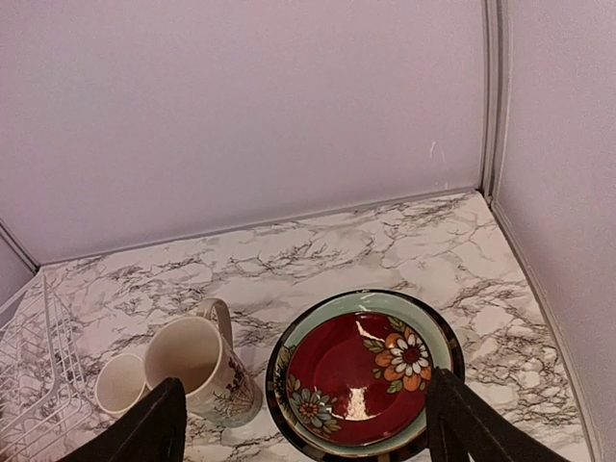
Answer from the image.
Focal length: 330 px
> please estimate depth for the surface at x=123, y=399
I need it in millimetres. No need to be exact. Leave out the unit.
344
> Depth estimate for the surface at x=350, y=251, please. I need it in millimetres. No need to be exact. Leave out the unit.
524
> If I'm looking through this camera, how far away is the surface at x=226, y=113? I need it in millimetres. No need to be exact. Leave out the unit.
506
> Say whether the surface at x=461, y=430 sits closer to the lens than the surface at x=48, y=102 does. (yes/no)
Yes
> how far between the surface at x=350, y=251 and the surface at x=499, y=47
I need it in millimetres. No need to be exact. Leave out the unit.
402
